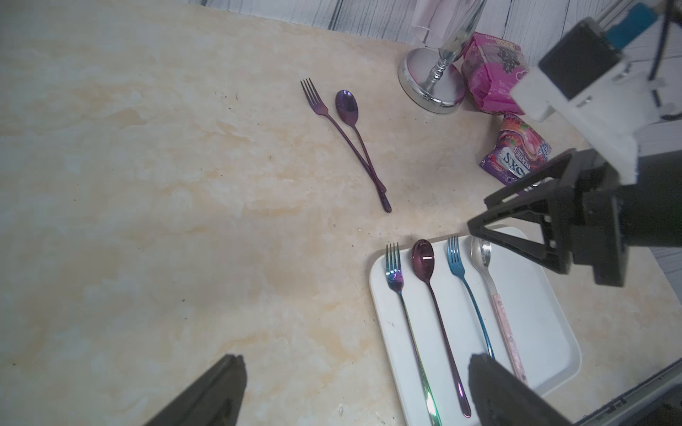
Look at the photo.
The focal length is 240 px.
delta to the dark purple spoon at <346, 107> (gripper frame)	right 0.2 cm; up 6.6 cm; forward 34.6 cm
tool-frame planar fingertip move to the dark purple fork at <316, 101>	left 4.5 cm; up 7.4 cm
end effector advance needed to reach the dark purple fork at <316, 101>	34.7 cm
